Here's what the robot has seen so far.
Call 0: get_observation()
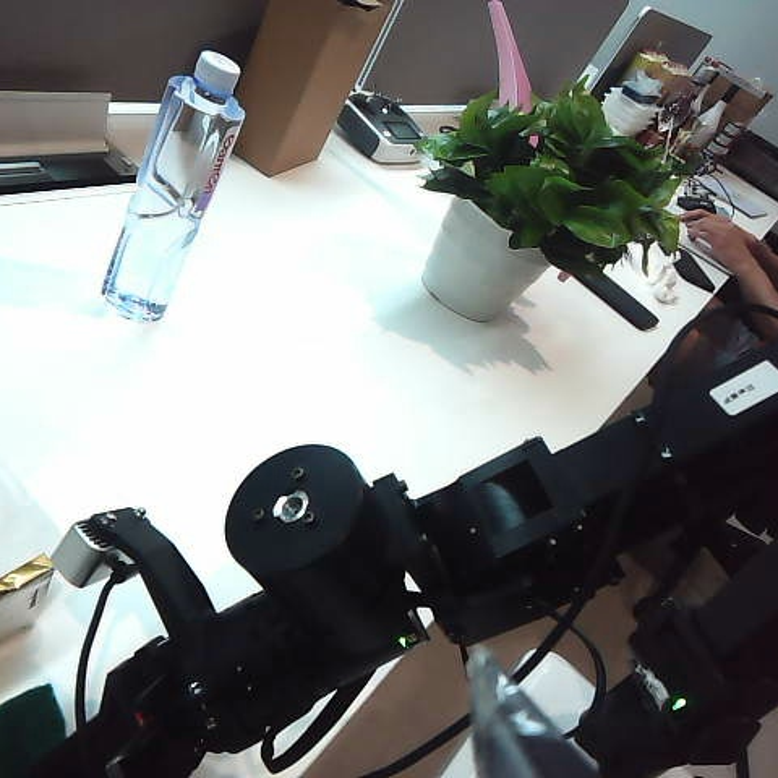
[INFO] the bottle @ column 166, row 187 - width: 6.0 cm.
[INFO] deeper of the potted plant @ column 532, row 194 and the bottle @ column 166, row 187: The potted plant.
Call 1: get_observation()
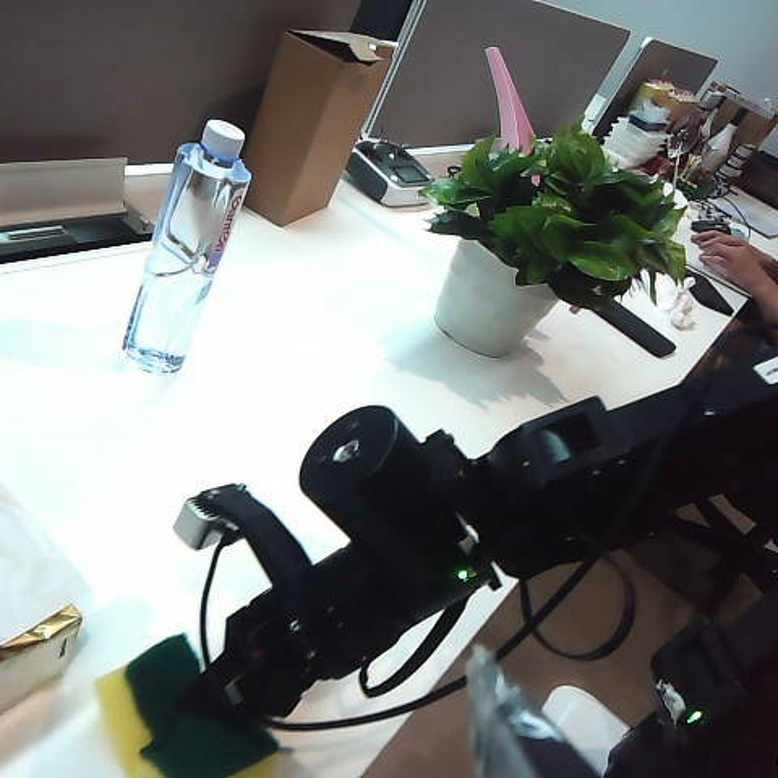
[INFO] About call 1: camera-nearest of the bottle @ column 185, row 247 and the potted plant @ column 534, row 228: The bottle.
